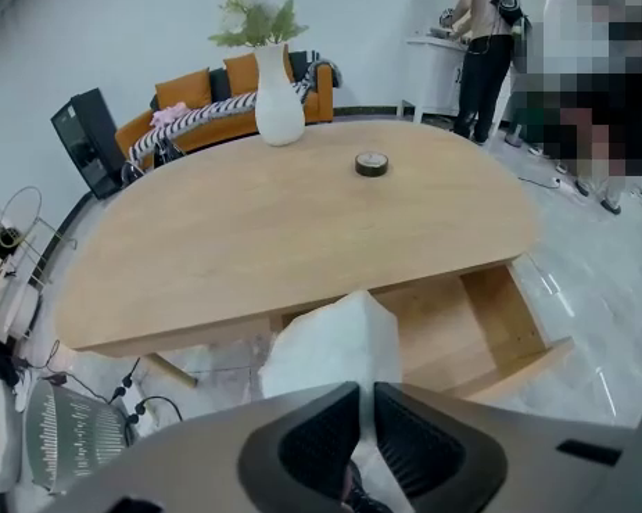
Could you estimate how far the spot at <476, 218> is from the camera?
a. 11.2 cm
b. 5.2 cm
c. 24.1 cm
c

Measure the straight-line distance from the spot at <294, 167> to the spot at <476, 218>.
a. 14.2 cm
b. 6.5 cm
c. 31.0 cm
c

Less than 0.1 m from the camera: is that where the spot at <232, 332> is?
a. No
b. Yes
a

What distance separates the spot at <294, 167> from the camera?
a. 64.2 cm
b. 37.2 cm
b

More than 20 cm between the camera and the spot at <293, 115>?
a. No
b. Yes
b

